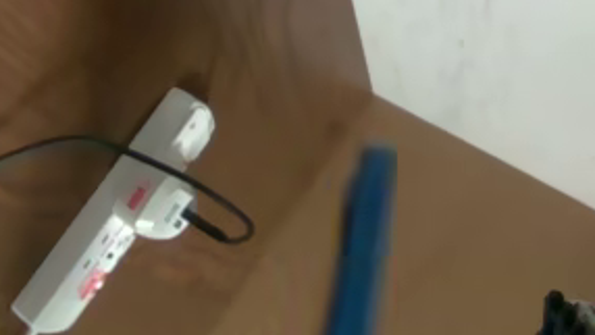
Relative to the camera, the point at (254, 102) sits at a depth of 0.652 meters.
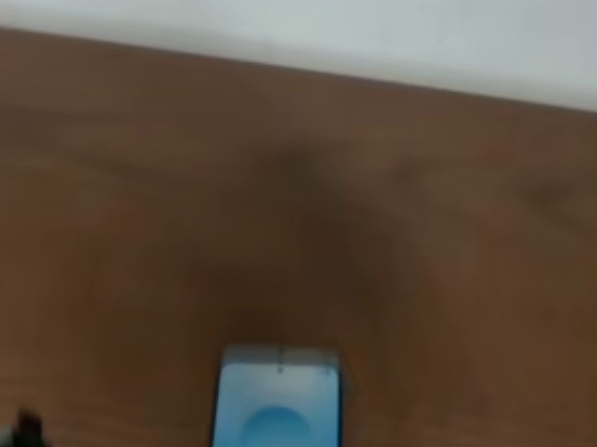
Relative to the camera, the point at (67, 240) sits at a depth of 0.459 meters.
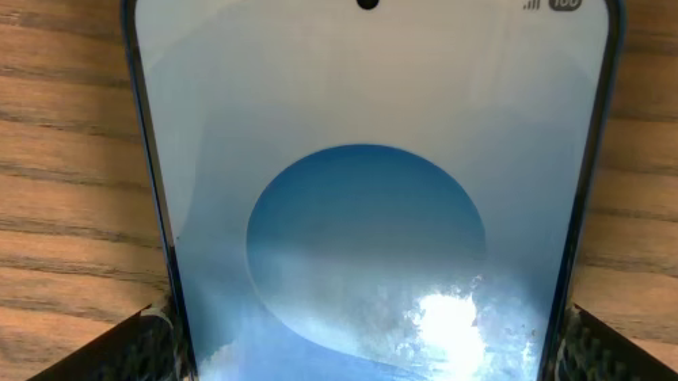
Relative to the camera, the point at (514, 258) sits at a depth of 0.080 meters.
